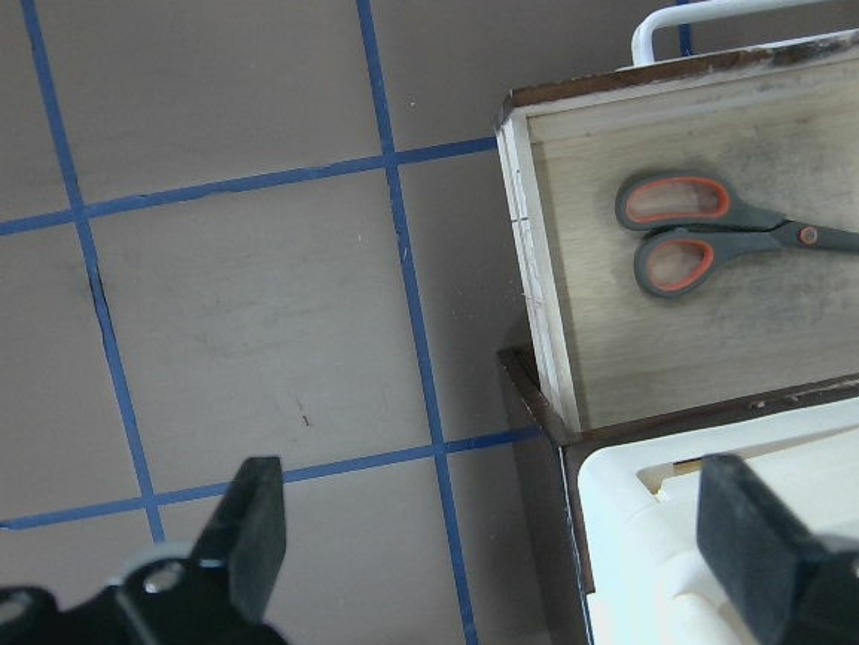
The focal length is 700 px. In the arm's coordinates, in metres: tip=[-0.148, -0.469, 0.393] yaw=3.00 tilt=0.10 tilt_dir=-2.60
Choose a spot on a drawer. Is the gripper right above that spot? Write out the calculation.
Drawer: at (526, 267)
Going straight down, the gripper lands at: (428, 271)
Gap right in the picture ≈ 0.053 m
Gap up in the picture ≈ 0.017 m
Picture right, in the arm's axes = (cos(yaw), sin(yaw)) = (cos(3.00), sin(3.00)) = (-0.990, 0.141)
Picture up, in the arm's axes = (-sin(yaw), cos(yaw)) = (-0.141, -0.990)
Move = gap right · picture right + gap up · picture up = 0.053 · (-0.990, 0.141) + 0.017 · (-0.141, -0.990) = (-0.055, -0.009) m
Goal = tip + move = (-0.148, -0.469) + (-0.055, -0.009) = (-0.203, -0.478) m
Length of the move = √((-0.055)² + (-0.009)²) = 0.056 m
Lined up (within 0.02 m)? 0.056 ≥ 0.02, so no
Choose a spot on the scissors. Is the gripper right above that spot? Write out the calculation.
Scissors: at (697, 228)
Going straight down, the gripper lands at: (428, 271)
Gap right in the picture ≈ 0.162 m
Gap up in the picture ≈ 0.036 m
Picture right, in the arm's axes = (cos(yaw), sin(yaw)) = (cos(3.00), sin(3.00)) = (-0.990, 0.141)
Picture up, in the arm's axes = (-sin(yaw), cos(yaw)) = (-0.141, -0.990)
Move = gap right · picture right + gap up · picture up = 0.162 · (-0.990, 0.141) + 0.036 · (-0.141, -0.990) = (-0.165, -0.013) m
Goal = tip + move = (-0.148, -0.469) + (-0.165, -0.013) = (-0.313, -0.482) m
Length of the move = √((-0.165)² + (-0.013)²) = 0.166 m
Lined up (within 0.02 m)? 0.166 ≥ 0.02, so no
